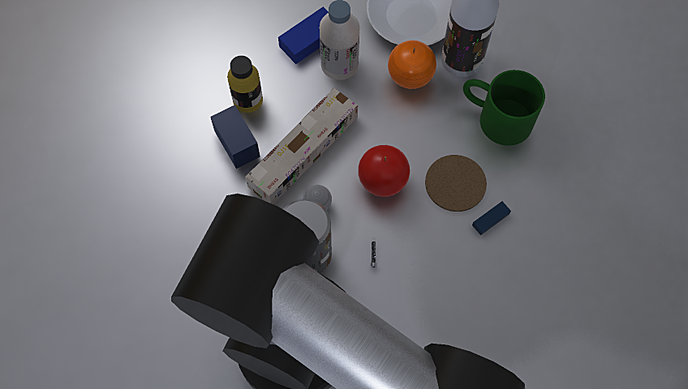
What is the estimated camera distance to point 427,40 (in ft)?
4.221

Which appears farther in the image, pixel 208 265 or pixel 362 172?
pixel 362 172

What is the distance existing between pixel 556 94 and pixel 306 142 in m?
0.383

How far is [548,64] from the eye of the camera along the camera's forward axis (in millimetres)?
1288

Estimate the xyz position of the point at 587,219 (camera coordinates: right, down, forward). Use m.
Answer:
(0.339, 0.034, 1.189)

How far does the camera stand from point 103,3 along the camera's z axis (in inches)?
52.34

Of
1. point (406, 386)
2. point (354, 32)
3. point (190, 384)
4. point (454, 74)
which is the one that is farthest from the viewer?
point (454, 74)

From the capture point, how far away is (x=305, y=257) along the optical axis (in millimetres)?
853

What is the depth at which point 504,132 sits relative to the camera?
1201 mm

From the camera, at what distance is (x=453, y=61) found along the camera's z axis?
49.30 inches

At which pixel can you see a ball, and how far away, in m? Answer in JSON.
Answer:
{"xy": [319, 195], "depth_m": 1.159}

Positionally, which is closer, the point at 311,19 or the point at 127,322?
the point at 127,322

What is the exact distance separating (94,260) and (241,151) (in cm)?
24.8

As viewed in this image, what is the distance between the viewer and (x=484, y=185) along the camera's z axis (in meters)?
1.205

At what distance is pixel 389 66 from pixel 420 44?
5.5cm

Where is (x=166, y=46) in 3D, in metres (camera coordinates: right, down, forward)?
(-0.269, -0.225, 1.299)

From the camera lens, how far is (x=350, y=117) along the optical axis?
1.223 metres

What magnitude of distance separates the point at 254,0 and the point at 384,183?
1.288 ft

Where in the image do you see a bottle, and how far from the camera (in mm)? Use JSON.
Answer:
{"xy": [244, 84], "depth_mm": 1188}
